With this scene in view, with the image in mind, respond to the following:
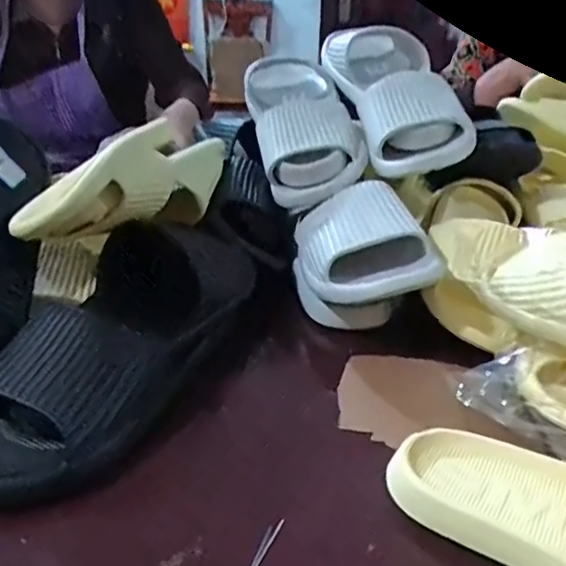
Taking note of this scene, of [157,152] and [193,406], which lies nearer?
[193,406]

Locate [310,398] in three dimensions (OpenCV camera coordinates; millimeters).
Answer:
(23, 99, 505)

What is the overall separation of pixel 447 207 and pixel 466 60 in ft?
1.770

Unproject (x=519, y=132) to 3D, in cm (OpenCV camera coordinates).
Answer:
(26.6, -17.0, 66.3)

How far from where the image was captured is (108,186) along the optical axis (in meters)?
0.429

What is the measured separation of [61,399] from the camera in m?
0.440

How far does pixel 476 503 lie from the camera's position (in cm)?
35.0

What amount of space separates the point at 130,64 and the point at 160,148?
2.317 feet

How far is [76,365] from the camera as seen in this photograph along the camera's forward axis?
1.506 feet

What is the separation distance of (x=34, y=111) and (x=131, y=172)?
0.601 metres

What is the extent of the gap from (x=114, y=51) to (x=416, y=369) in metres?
0.883

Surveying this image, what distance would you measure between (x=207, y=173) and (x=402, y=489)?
1.161ft

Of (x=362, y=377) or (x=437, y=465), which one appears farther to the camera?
(x=362, y=377)

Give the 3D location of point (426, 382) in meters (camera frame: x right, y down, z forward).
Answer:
(0.112, 0.078, 0.460)

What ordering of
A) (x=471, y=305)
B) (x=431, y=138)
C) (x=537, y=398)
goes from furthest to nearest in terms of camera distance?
(x=431, y=138), (x=471, y=305), (x=537, y=398)

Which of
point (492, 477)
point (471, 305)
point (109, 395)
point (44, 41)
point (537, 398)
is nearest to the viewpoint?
point (492, 477)

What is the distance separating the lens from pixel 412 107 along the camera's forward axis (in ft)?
2.006

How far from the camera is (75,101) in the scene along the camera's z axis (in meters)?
1.041

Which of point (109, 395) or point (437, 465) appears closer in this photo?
point (437, 465)

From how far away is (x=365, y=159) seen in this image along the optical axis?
1.965ft

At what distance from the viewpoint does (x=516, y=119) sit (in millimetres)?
774

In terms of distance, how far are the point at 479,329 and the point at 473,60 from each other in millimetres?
711

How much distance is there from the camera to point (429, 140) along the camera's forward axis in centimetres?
57.3
